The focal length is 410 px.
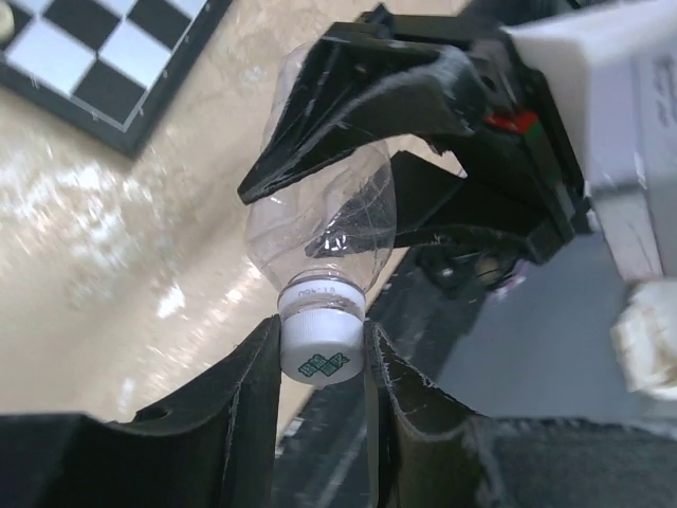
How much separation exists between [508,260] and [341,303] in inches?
17.21

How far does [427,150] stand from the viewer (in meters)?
0.484

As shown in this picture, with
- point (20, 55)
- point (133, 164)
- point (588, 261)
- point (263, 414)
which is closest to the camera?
point (263, 414)

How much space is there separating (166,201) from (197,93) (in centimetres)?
9.3

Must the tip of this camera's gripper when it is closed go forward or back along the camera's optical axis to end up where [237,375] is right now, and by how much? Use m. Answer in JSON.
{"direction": "back", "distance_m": 0.057}

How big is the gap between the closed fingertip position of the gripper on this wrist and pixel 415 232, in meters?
0.064

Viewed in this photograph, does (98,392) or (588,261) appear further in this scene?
(588,261)

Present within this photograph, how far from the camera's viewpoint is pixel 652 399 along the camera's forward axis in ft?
2.325

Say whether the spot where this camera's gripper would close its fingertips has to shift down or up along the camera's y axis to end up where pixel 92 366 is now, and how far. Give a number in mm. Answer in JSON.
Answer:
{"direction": "down", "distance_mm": 48}

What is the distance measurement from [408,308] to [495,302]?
142 mm

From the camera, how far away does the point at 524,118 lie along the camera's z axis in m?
0.125

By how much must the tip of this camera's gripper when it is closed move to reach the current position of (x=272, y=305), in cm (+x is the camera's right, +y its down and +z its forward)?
(-5.3, 1.6, 19.9)

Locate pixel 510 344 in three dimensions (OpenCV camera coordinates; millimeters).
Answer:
(206, 109, 513)

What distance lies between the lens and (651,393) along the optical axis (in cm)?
67.0

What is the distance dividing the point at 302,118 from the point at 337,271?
76mm

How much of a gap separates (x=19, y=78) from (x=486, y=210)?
0.281m

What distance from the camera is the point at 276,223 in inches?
6.57

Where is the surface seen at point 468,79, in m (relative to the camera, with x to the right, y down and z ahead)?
(0.032, -0.047, 0.107)

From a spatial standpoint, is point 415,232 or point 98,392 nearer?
point 415,232

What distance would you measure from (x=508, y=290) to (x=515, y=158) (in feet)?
1.394

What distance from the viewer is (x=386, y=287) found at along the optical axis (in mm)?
418

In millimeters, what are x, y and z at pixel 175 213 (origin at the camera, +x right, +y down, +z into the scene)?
(-128, -33, 310)

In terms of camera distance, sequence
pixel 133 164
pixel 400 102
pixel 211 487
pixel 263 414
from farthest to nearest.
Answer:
pixel 133 164 > pixel 400 102 > pixel 263 414 > pixel 211 487

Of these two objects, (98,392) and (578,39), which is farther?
(98,392)

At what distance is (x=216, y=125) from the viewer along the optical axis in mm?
336

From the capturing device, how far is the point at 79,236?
0.273 metres

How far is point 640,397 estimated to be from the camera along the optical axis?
69.0 centimetres
